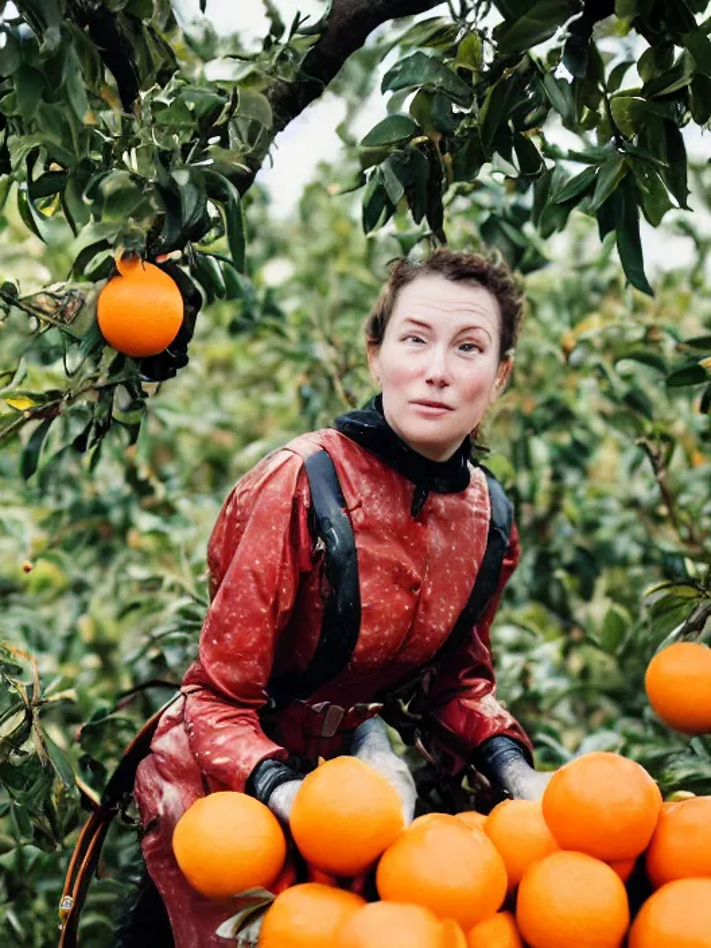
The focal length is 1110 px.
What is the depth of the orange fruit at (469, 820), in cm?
114.6
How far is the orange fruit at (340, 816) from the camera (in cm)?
98.6
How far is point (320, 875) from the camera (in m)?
1.034
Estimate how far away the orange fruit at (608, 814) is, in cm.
99.7
